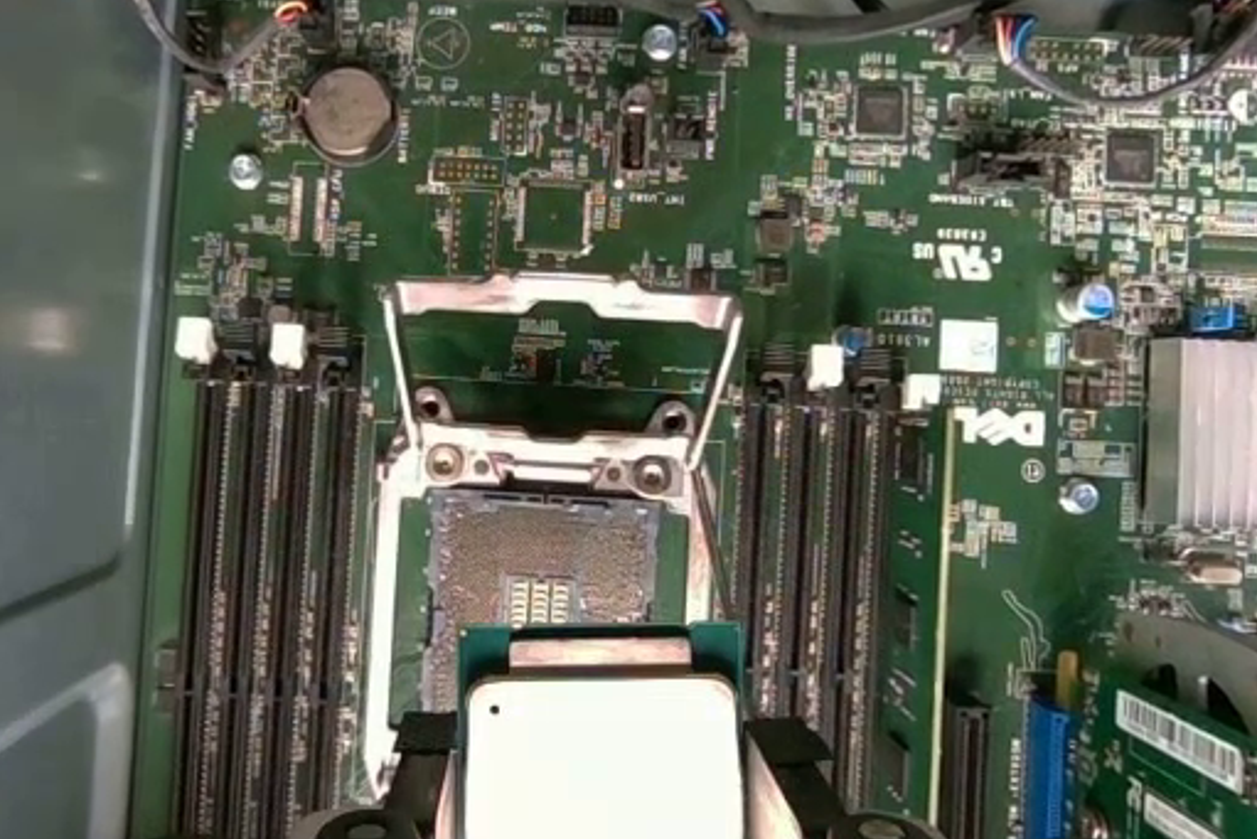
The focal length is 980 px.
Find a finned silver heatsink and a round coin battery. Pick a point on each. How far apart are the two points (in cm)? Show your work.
Finned silver heatsink: pixel (1231, 434), depth ≈ 20.8 cm
Round coin battery: pixel (350, 111), depth ≈ 22.1 cm
Difference across the image ≈ 20.5 cm
Depth difference = 22.1 - 20.8 = 1.3 cm
Distance = √(difference across the image² + depth difference²) = √(20.5² + 1.3²) = 20.5 cm
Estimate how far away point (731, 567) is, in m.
0.218
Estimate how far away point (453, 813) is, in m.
0.128
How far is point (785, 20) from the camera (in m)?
0.214
